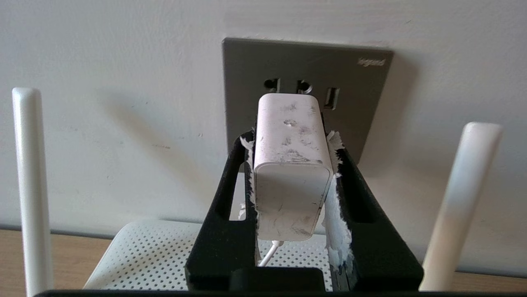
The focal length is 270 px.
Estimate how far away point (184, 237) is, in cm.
23.2
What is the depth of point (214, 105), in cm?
17.8
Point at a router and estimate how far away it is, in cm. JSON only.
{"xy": [140, 256], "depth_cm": 21.6}
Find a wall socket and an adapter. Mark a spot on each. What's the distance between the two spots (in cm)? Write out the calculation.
Wall socket: pixel (350, 95), depth: about 15.9 cm
Adapter: pixel (290, 165), depth: about 9.6 cm
Difference in the image plane: about 5.7 cm
Depth difference = 15.9 - 9.6 = 6.3 cm
Straight-line distance = sqrt(difference in the image plane^2 + depth difference^2) = sqrt(5.7^2 + 6.3^2) = 8.5 cm
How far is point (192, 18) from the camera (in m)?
0.149
